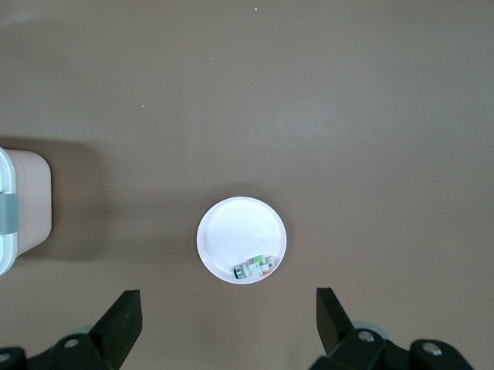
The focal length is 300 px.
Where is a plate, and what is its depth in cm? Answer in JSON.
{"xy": [241, 229], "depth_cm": 62.4}
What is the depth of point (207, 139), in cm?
60.6
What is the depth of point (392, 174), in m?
0.608
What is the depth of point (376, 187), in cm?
61.1
